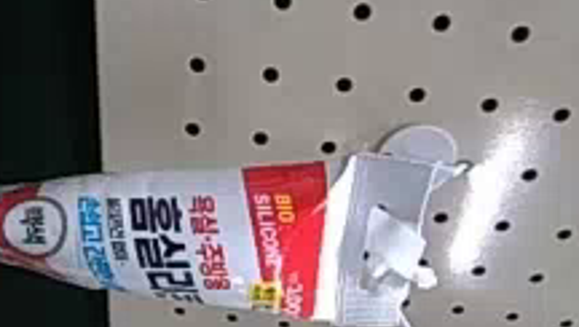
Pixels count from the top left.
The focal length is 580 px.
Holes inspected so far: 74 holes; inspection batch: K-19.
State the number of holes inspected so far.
74 holes have been inspected so far.
Okay, how far behind point 312,269 does point 347,103 sit (cm)?
15.6 cm
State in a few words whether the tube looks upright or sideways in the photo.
Sideways
distance camera the tube at 156,239
(in cm)
8.9 cm
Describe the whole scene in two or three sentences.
A mostly white tube with a red band and Korean lettering lies across the view in front of a pale board dotted with dark holes. A white piece sticks out at the tube's right end, and a bright reflection shines on the board nearby. The far left of the photo is dark.
From the camera's point of view, is point 44,17 or point 524,280 farther away?
point 524,280
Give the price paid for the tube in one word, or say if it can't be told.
Unknown
